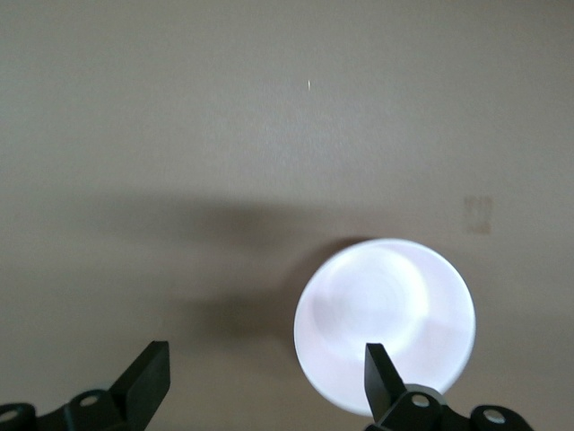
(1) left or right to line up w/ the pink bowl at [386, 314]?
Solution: Right
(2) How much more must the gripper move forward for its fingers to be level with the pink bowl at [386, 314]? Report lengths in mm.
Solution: 102 millimeters
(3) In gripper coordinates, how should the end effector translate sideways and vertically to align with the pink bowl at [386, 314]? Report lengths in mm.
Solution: Right: 85 millimeters and down: 20 millimeters
